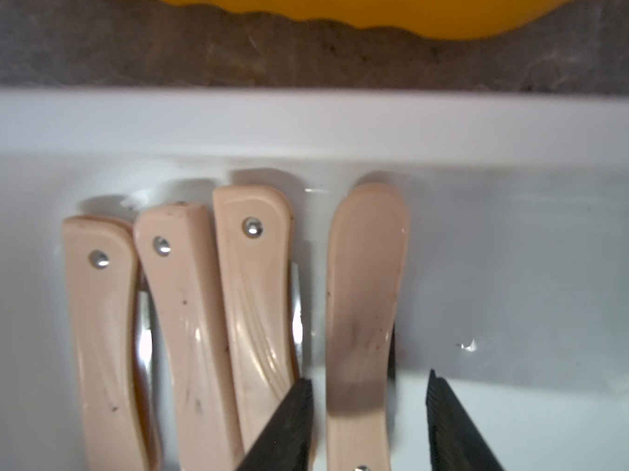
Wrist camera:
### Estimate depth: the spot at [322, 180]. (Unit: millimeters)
94 mm.

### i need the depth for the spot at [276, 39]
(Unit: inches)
3.4 in.

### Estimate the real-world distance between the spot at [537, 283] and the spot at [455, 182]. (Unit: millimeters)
40 mm.

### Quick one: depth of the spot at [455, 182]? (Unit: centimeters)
8.5 cm.

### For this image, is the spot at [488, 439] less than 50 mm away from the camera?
No.

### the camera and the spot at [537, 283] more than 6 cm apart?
Yes.

